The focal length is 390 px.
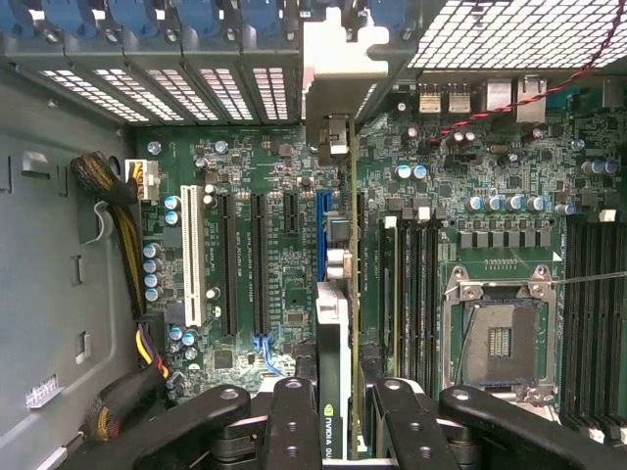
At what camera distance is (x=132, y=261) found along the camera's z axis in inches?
9.14

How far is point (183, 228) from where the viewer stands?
0.758ft

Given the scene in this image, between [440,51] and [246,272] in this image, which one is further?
[246,272]

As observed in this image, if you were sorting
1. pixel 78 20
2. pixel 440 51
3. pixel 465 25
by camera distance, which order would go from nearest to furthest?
1. pixel 78 20
2. pixel 465 25
3. pixel 440 51

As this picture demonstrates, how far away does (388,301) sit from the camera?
240 mm

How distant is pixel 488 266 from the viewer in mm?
251

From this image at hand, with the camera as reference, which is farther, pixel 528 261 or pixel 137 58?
pixel 528 261

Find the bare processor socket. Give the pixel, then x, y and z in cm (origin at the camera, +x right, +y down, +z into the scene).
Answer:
[501,338], at (12.5, 6.5, 25.4)

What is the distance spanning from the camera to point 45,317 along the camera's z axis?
163 millimetres

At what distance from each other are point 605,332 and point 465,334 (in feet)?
0.32

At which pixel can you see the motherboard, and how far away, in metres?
(274, 156), 0.243 metres

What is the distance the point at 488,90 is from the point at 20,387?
0.27 meters

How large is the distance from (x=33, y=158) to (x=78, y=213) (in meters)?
0.04

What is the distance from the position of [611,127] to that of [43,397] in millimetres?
349

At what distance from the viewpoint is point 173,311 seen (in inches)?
9.55

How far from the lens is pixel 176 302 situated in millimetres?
244

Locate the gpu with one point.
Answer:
[333,333]

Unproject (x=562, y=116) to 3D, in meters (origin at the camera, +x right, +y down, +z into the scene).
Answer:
(0.163, -0.080, 0.248)

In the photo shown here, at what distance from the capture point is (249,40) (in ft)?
0.43

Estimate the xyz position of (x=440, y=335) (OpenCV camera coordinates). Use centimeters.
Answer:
(8.4, 6.3, 25.2)
